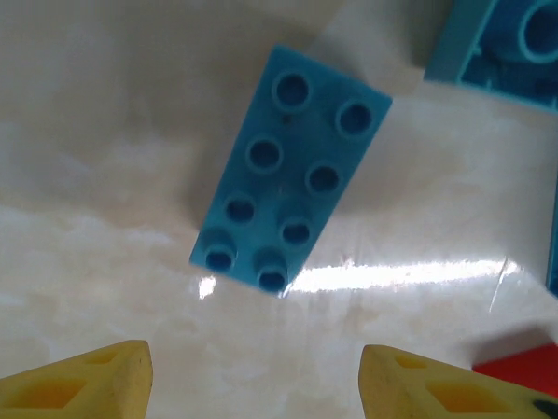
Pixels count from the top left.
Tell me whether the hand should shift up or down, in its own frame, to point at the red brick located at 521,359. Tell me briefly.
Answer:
You'd move down.
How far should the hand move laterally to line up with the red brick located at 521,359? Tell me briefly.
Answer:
My estimate is 0.102 metres right.
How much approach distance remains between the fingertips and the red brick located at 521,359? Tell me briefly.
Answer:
The red brick located at 521,359: 0.034 metres.
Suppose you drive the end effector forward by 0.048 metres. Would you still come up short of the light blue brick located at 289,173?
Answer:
no
